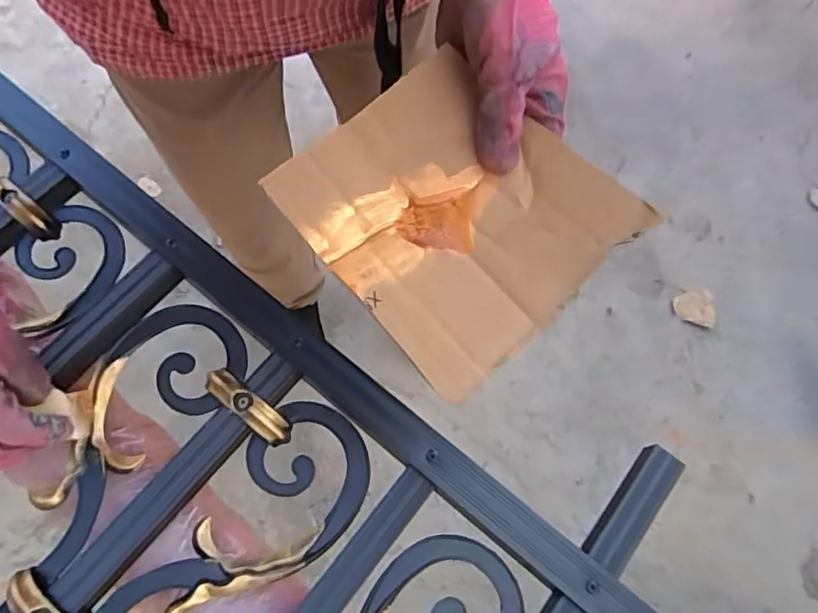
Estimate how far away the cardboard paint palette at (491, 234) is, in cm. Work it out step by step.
Endpoints: (368, 104), (555, 316)
Real size ≈ 14.9 cm
Apparent size = sqrt((555 - 368)^2 + (316 - 104)^2) = 283 px
Focal length ≈ 570 px
Distance = focal length * real size / apparent size = 570 * 14.9 / 283 = 30.0 cm
